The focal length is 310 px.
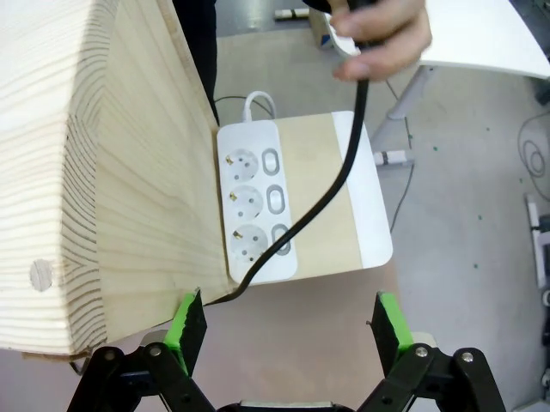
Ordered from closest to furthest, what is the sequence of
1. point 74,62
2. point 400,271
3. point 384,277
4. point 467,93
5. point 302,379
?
point 74,62, point 302,379, point 384,277, point 400,271, point 467,93

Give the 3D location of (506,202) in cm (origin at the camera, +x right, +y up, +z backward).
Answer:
(123.0, 5.8, -133.5)

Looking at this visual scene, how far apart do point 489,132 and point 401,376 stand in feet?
6.055

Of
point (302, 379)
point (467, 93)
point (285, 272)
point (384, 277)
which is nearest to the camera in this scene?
point (285, 272)

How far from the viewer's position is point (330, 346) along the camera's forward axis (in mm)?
374

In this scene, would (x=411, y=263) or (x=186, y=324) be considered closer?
(x=186, y=324)

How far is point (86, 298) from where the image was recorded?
0.067m

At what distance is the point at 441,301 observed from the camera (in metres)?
1.249

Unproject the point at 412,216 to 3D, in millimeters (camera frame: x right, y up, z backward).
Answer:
(620, -17, -1324)

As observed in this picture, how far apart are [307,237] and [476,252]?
133.8 cm

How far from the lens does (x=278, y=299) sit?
0.387 meters

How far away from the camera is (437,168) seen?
136.9 cm

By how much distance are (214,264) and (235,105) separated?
1316 millimetres

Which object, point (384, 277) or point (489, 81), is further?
point (489, 81)

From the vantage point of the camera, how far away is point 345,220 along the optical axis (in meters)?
0.349

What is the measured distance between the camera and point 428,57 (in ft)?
1.577

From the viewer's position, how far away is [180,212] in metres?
0.176

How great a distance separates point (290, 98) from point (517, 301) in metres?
1.588

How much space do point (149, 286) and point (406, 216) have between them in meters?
1.373

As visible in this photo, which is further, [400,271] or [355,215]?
[400,271]

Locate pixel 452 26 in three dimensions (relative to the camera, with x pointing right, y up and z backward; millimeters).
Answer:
(380, 402, -504)

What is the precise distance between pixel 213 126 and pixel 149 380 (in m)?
0.291

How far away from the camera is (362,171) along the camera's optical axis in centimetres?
36.0
